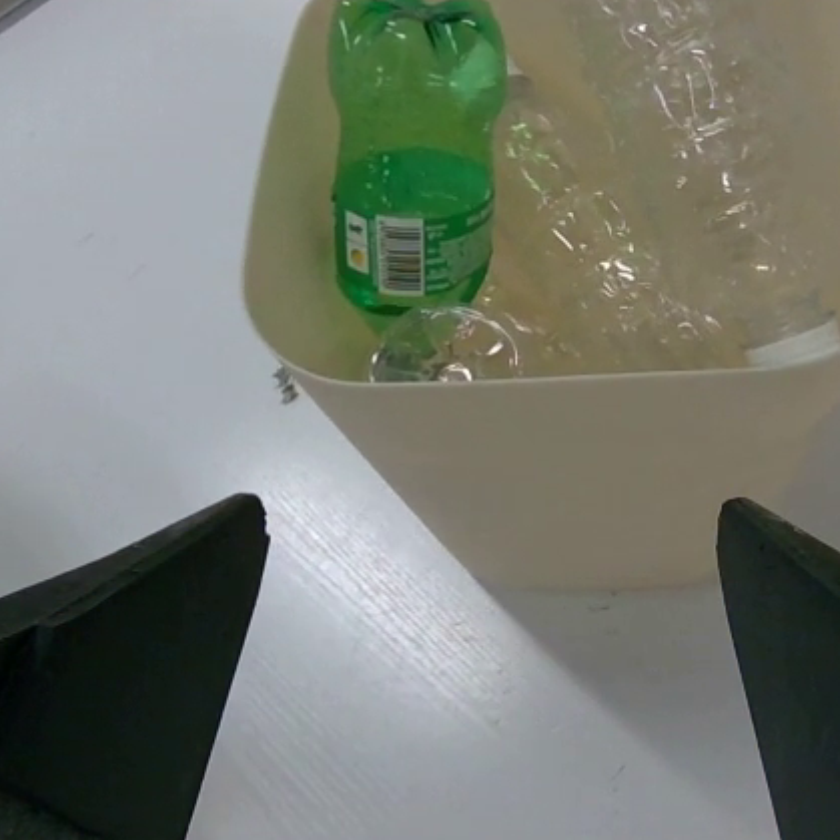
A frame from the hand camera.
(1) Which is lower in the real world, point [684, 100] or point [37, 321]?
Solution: point [37, 321]
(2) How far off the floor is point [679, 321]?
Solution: 198 millimetres
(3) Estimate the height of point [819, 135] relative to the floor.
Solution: 232 millimetres
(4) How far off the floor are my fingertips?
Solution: 305 millimetres
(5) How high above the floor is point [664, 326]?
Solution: 194 millimetres
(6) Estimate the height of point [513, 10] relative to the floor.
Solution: 239 millimetres
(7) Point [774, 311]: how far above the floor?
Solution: 215 millimetres
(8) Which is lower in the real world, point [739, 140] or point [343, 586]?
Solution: point [343, 586]
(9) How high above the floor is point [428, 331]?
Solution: 212 millimetres
